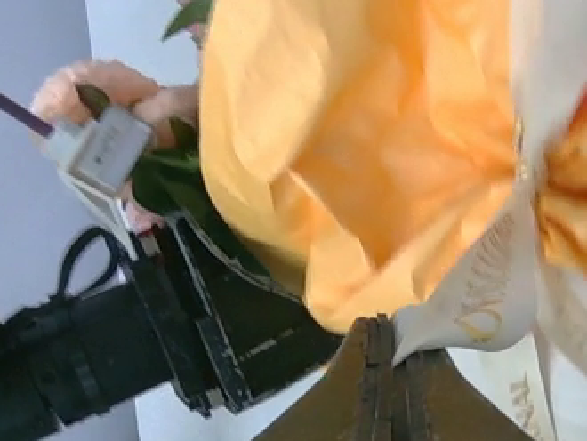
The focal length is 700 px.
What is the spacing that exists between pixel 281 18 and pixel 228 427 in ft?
1.317

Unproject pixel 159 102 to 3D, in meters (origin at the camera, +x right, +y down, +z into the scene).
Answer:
(-0.070, -0.063, 0.380)

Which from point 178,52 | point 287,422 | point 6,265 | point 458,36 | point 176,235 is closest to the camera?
point 287,422

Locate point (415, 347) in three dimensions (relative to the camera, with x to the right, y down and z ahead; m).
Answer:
(0.021, 0.021, 0.114)

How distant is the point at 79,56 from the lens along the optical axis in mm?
886

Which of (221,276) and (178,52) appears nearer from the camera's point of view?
(221,276)

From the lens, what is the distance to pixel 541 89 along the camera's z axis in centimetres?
22.4

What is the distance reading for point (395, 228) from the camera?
283 mm

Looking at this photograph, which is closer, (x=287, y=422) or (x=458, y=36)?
(x=287, y=422)

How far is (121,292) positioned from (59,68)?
60.4 cm

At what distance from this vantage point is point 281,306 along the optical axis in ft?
1.160

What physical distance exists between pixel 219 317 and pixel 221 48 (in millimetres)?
130

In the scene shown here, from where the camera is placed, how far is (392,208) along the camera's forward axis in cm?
28.5

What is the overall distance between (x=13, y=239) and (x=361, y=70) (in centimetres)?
66.5

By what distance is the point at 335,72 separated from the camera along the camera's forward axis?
0.874 ft

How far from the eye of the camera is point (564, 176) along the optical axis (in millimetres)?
228

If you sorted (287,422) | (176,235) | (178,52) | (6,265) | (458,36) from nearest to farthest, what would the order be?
(287,422), (458,36), (176,235), (178,52), (6,265)

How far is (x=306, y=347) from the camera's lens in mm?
355

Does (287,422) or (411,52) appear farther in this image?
(411,52)

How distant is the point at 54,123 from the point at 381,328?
0.924 ft

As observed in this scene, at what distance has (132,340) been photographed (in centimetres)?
34.1

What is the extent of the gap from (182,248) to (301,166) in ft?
0.295

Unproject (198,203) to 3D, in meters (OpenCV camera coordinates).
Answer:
(-0.045, -0.009, 0.344)
